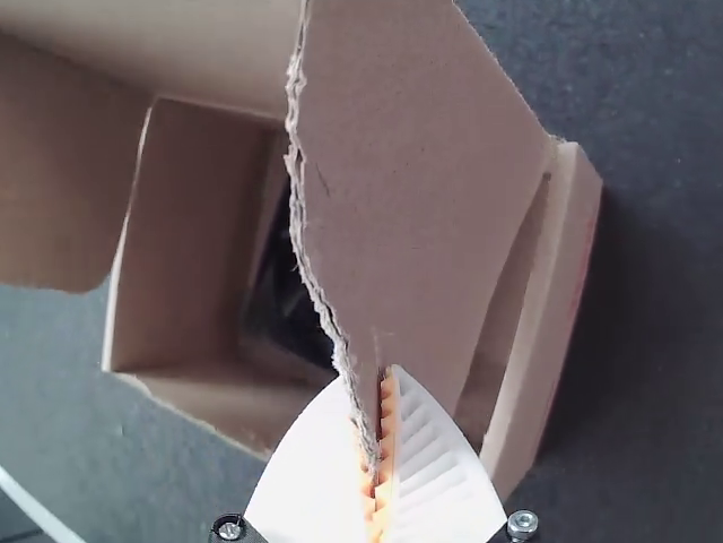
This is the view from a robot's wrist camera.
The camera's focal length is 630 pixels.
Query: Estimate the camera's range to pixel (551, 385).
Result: approx. 0.230 metres
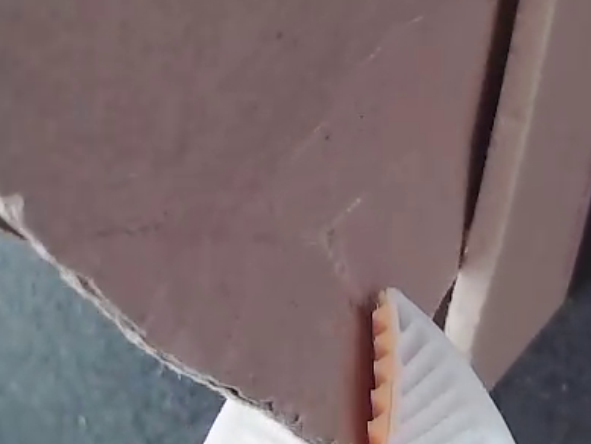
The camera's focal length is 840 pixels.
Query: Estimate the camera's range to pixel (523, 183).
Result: approx. 0.136 metres
